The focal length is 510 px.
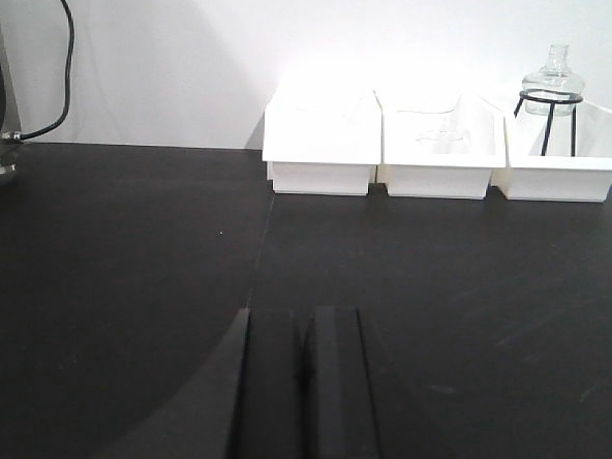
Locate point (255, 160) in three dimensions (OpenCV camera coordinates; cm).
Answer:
(-8.1, -11.2, 82.6)

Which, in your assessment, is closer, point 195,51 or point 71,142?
point 195,51

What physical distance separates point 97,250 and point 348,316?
0.489m

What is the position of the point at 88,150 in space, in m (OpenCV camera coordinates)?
(-0.364, -0.133, 0.853)

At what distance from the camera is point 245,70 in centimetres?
82.8

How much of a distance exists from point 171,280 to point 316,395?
427 mm

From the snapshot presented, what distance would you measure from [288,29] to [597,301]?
579 millimetres

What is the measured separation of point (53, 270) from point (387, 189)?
16.49 inches

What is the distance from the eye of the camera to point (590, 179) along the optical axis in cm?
66.7

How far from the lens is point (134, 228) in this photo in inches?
23.18

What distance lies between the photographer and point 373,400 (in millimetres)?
84

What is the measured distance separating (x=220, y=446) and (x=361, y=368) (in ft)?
0.101

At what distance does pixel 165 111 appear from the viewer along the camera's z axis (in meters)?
0.860

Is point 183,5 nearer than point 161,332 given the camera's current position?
No

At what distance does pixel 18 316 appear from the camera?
0.432m

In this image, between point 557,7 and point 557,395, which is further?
point 557,7

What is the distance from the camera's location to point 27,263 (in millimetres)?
512

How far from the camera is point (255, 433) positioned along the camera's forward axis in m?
0.080

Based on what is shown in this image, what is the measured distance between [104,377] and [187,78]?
1.930 ft

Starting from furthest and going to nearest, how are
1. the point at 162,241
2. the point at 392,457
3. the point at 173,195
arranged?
the point at 173,195, the point at 162,241, the point at 392,457

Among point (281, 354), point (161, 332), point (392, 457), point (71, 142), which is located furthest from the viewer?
point (71, 142)

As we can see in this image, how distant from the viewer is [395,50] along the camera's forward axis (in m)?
0.807

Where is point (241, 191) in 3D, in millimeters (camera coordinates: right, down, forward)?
(-89, -52, 701)
